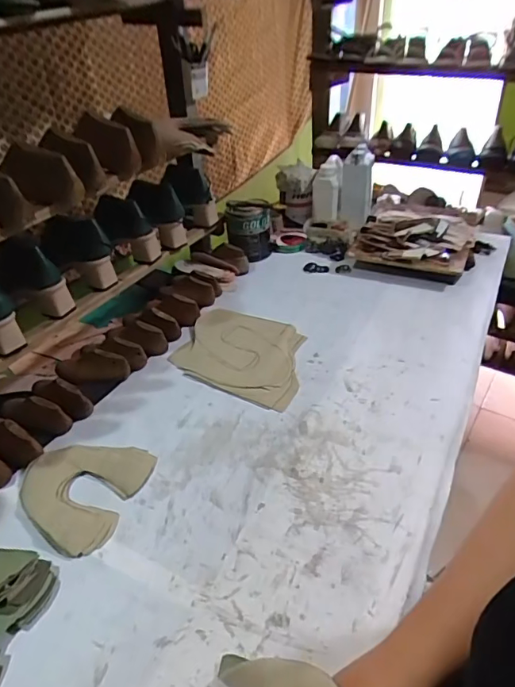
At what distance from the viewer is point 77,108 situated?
1166 millimetres

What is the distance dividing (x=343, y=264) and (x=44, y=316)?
678 mm

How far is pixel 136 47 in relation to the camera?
1.282 meters

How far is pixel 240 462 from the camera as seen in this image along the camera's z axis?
0.722 m

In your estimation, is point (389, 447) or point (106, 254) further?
point (106, 254)

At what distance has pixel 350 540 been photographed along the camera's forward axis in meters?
0.608

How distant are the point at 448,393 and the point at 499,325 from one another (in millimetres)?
943

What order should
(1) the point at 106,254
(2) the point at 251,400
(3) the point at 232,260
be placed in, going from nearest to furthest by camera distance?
(2) the point at 251,400 < (1) the point at 106,254 < (3) the point at 232,260

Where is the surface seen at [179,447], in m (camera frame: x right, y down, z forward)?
(-0.121, 0.161, 0.746)

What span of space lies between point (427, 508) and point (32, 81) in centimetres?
116.4

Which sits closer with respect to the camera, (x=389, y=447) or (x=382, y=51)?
(x=389, y=447)

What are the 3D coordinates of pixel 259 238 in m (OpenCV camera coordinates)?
(0.006, -0.268, 1.227)

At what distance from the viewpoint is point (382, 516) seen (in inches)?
24.87

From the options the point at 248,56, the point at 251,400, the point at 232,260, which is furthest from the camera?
the point at 248,56

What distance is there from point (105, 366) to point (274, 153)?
1.452m

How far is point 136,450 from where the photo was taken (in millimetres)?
737

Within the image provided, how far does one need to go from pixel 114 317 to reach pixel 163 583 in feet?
2.825

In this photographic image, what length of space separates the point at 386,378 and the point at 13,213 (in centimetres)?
66.3

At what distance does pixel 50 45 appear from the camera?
3.574ft

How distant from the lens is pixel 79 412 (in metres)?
0.815

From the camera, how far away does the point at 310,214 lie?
131.5 centimetres

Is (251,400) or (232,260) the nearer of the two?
(251,400)

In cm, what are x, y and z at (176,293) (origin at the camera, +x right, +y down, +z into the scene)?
(-16.9, -10.4, 100.3)
